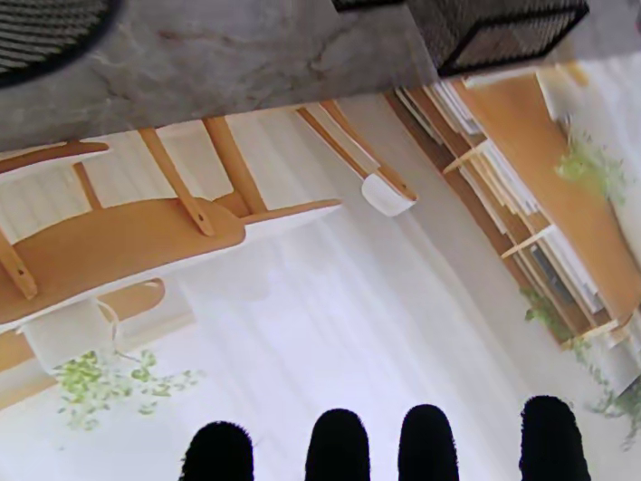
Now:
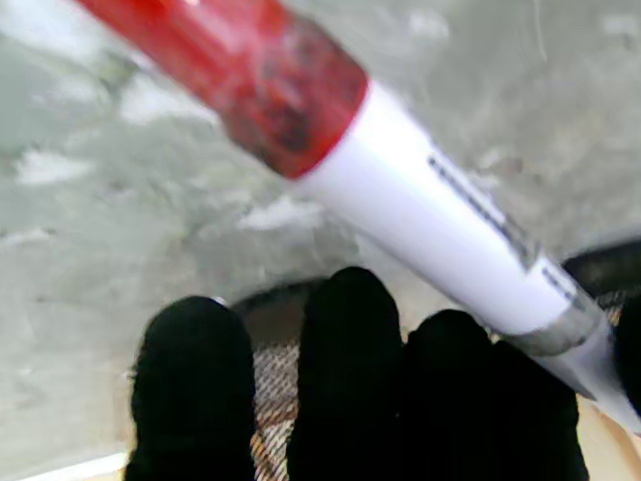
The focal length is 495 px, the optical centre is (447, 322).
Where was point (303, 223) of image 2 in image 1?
out of view
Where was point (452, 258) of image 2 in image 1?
out of view
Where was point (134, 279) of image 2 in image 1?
out of view
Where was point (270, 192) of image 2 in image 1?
out of view
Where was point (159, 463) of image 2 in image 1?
out of view
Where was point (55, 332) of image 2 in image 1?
out of view
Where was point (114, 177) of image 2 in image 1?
out of view
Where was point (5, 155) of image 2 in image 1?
out of view
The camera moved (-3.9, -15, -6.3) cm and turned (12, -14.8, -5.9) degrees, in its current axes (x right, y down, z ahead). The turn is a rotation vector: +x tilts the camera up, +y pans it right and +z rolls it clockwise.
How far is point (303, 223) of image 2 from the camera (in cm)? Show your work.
Same point in image 1: out of view, so can't triangulate
Depth ≈ 16.8 cm
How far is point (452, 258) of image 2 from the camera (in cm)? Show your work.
Same point in image 1: out of view, so can't triangulate
Depth ≈ 7.3 cm
